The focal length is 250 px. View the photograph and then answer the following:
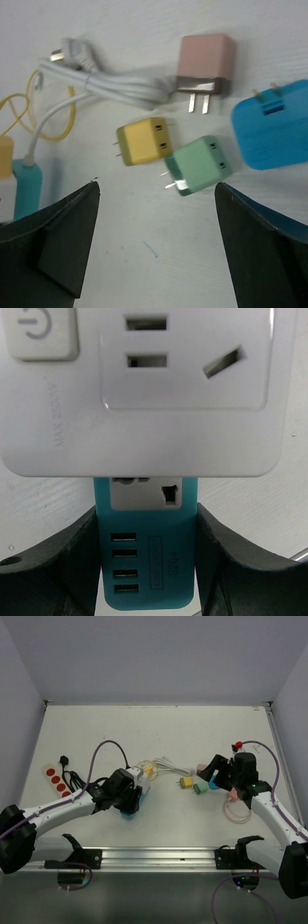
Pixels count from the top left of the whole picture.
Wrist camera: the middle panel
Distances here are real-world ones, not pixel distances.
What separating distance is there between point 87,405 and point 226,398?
0.136 ft

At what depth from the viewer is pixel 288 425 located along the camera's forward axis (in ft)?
0.631

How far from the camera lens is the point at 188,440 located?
77 mm

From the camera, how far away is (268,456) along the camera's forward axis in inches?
3.08

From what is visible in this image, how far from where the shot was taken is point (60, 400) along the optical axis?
7.5 cm

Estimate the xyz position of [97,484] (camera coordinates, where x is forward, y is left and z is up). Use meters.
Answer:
(0.115, 0.026, -0.010)

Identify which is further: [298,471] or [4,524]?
[298,471]

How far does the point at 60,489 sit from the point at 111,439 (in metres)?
0.114

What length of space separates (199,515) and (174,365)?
7.5 centimetres

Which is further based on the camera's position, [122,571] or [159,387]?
[122,571]

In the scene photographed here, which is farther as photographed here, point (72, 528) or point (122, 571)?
point (122, 571)

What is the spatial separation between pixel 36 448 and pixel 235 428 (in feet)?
0.204

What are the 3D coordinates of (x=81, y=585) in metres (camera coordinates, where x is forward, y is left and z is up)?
(0.094, 0.027, -0.047)

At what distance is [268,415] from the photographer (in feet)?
0.246

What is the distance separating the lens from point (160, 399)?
7.4 centimetres

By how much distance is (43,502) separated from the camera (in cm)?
17.7

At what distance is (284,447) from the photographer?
197mm

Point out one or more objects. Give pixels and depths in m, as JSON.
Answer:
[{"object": "white socket block", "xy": [134, 391], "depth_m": 0.074}, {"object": "grey button", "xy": [41, 330], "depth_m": 0.068}, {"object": "teal USB strip", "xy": [146, 578], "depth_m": 0.125}]
